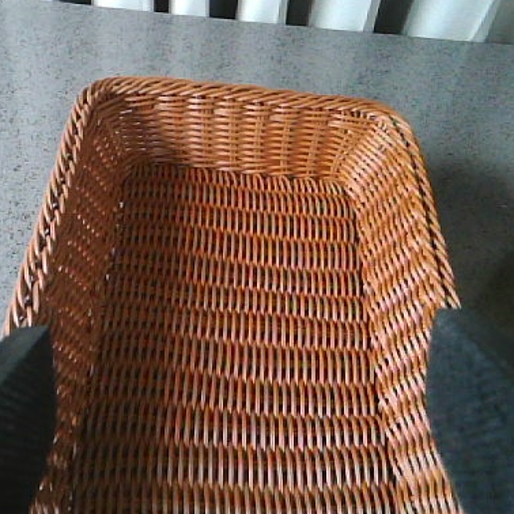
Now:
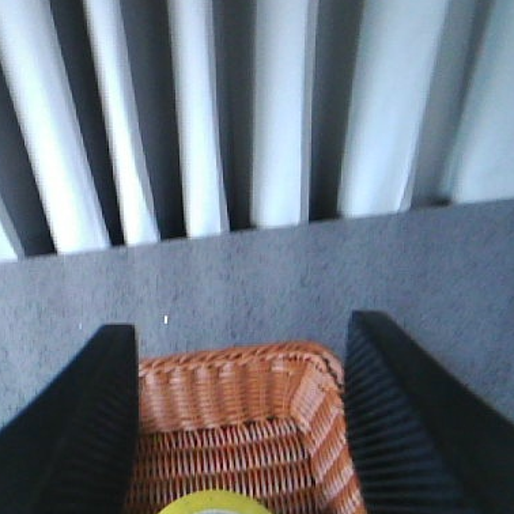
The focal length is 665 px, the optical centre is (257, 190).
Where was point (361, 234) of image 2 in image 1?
[429, 52]
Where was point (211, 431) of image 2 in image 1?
[249, 176]
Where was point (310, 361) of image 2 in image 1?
[375, 120]
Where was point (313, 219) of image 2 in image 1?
[378, 32]
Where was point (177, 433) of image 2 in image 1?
[211, 170]
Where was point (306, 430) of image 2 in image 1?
[355, 194]
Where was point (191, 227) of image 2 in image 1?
[244, 12]
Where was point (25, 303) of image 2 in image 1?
[55, 38]
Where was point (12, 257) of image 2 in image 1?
out of view
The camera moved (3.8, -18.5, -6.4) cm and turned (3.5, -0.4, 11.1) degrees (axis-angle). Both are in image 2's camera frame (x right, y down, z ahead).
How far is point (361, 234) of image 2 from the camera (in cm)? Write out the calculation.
In image 1: (429, 52)
Lens distortion: small
Corrected for the turn = (429, 52) rotated by (-3.5, 0.4, -11.1) degrees = (406, 63)
Shift in y = 63 - 234 = -171 px
Pixels from centre = 63 - 190 = -127 px
Depth = (focal length * move down - pixels from centre * move ahead) / shift = (665 * (-18.5) - (-127) * (-6.4)) / (-171) = (-12302.5 - 812.8) / (-171) = -13115.3 / (-171) = 76.7 cm
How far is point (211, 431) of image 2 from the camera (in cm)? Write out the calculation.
In image 1: (249, 176)
Lens distortion: small
Corrected for the turn = (249, 176) rotated by (-3.5, 0.4, -11.1) degrees = (255, 218)
Shift in y = 218 - 431 = -213 px
Pixels from centre = 218 - 190 = 28 px
Depth = (focal length * move down - pixels from centre * move ahead) / shift = (665 * (-18.5) - 28 * (-6.4)) / (-213) = (-12302.5 - (-179.2)) / (-213) = -12123.3 / (-213) = 56.9 cm
